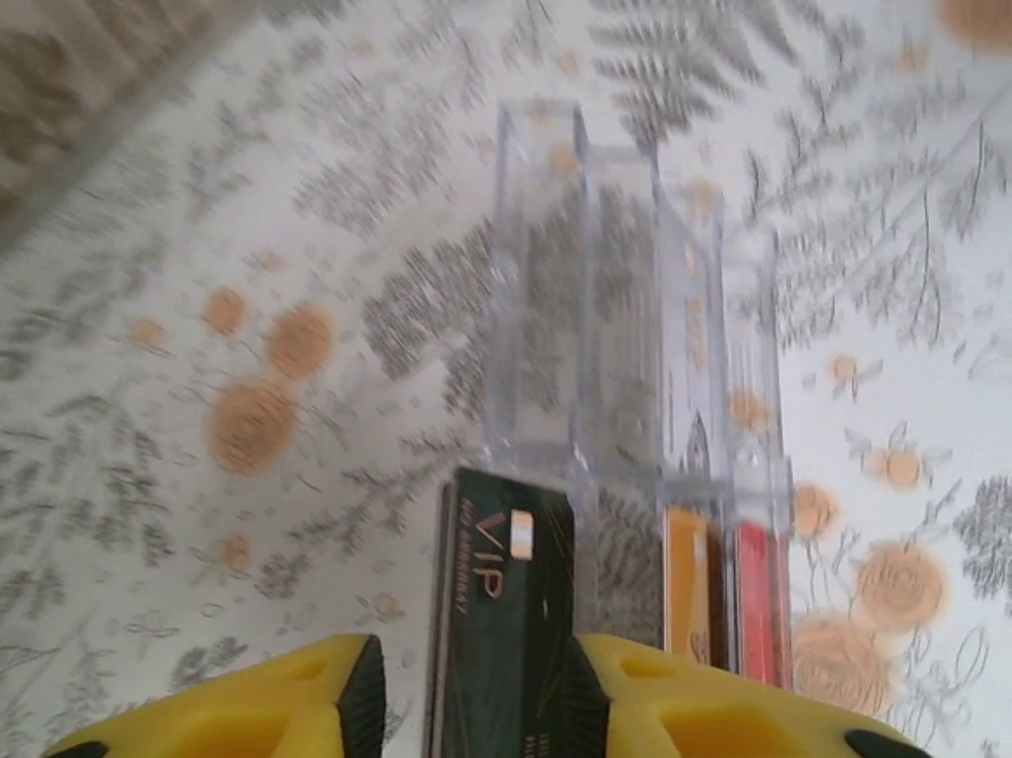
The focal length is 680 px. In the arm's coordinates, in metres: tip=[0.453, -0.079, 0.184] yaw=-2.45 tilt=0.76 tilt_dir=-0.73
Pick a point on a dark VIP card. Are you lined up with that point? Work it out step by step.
Dark VIP card: at (496, 757)
Where the gripper would land if lowered vertically: (512, 649)
Error right in the picture ≈ -0.004 m
Error up in the picture ≈ -0.022 m
Picture right, in the arm's axes = (cos(yaw), sin(yaw)) = (cos(-2.45), sin(-2.45)) = (-0.770, -0.638)
Picture up, in the arm's axes = (-sin(yaw), cos(yaw)) = (0.638, -0.770)
Move = error right * picture right + error up * picture up = -0.004 * (-0.770, -0.638) + (-0.022) * (0.638, -0.770) = (-0.011, 0.019) m
Target = tip + move = (0.453, -0.079) + (-0.011, 0.019) = (0.442, -0.060) m
Distance to move = sqrt((-0.011)^2 + 0.019^2) = 0.022 m
Lined up (within 0.02 m)? 0.022 >= 0.02, so no
